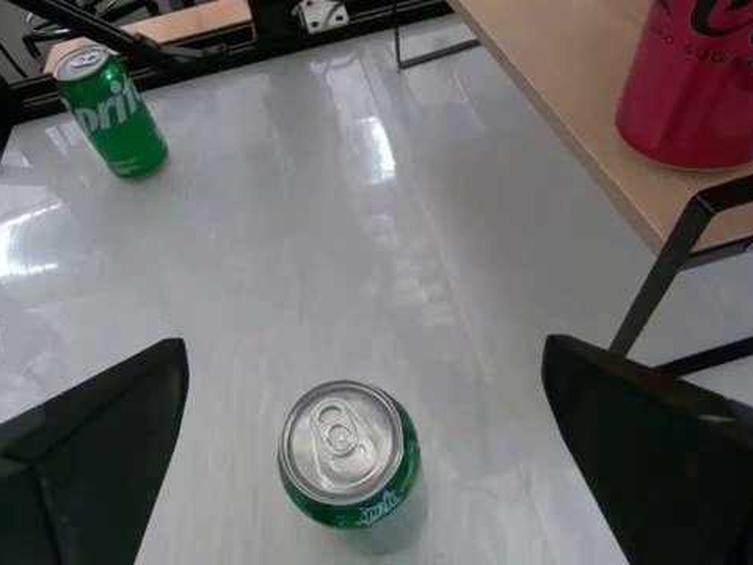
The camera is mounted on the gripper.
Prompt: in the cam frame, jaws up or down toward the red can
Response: Up from the camera's view.

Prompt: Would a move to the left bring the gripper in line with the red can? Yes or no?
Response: no

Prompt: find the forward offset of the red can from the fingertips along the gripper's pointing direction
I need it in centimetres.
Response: Looks like 11.5 cm.

